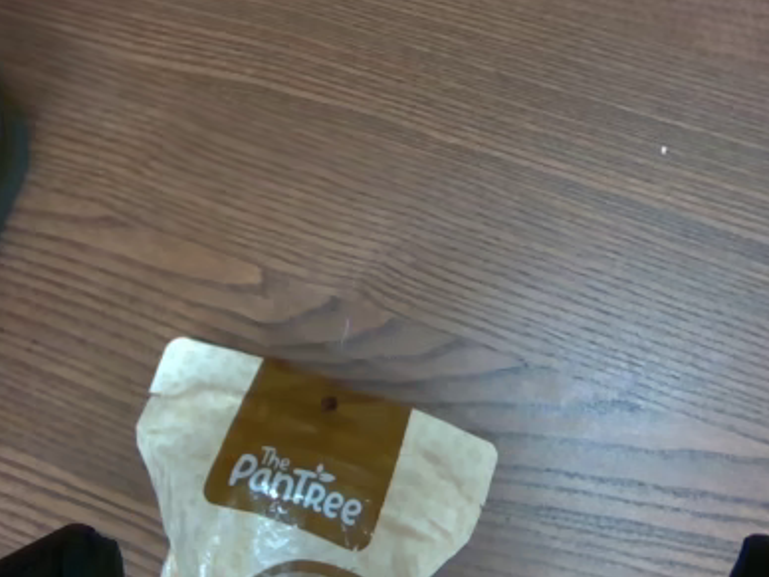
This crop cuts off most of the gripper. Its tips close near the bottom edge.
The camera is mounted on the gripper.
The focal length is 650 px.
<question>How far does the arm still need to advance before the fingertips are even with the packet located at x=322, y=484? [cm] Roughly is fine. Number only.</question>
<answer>13</answer>
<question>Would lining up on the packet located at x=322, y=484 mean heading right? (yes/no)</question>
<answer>no</answer>
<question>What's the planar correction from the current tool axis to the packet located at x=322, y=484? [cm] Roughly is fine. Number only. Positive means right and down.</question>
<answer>-4, 9</answer>
